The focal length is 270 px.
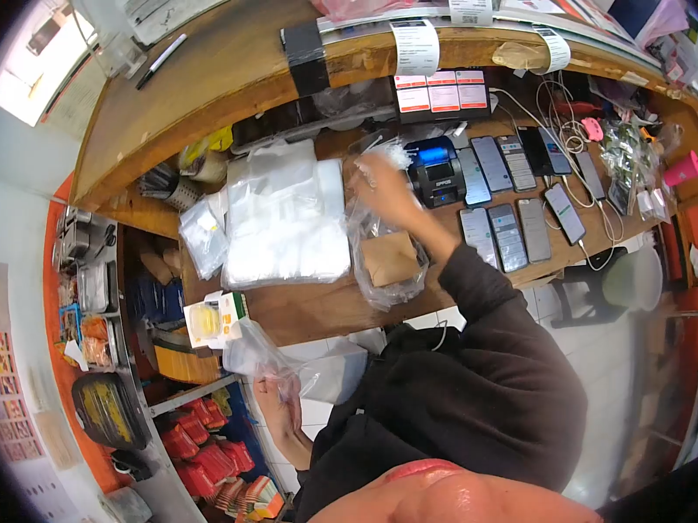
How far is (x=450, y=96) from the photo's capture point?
531 mm

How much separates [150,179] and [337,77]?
1.756 feet

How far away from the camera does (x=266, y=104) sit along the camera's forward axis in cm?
31.9

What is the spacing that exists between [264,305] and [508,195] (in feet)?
2.245

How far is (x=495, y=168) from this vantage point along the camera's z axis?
1.950 feet

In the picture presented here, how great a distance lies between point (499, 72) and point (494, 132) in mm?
281

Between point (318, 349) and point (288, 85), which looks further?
point (318, 349)

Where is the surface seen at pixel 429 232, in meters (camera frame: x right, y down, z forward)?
(0.118, -0.043, 0.385)

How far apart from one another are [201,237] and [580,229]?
104.4 cm

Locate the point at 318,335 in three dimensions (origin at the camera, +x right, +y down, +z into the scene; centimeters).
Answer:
(-7.5, 17.5, 62.3)

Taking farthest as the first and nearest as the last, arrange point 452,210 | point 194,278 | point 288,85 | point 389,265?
point 194,278
point 452,210
point 389,265
point 288,85

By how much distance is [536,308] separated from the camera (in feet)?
3.953

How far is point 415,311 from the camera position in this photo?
23.28 inches

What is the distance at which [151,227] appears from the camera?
61.5cm

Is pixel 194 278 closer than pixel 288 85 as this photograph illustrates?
No

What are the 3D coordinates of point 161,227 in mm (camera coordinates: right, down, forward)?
(-559, -95, 651)

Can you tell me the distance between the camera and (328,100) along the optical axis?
602 millimetres

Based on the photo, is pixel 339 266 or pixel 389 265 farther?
pixel 339 266

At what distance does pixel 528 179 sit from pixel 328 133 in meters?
0.564

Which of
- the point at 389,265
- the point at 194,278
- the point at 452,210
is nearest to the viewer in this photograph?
the point at 389,265

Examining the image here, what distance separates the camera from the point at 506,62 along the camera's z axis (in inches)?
10.75

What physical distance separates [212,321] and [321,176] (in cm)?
43.6

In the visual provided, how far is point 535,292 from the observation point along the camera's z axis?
124.0 cm
